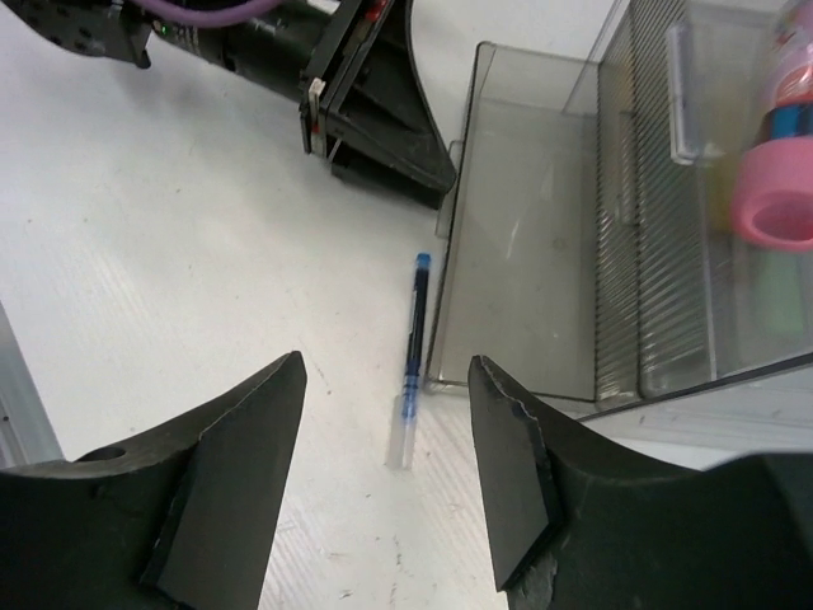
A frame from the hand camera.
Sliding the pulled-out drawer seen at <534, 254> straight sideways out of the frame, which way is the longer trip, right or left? Left.
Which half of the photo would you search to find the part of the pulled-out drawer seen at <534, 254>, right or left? Right.
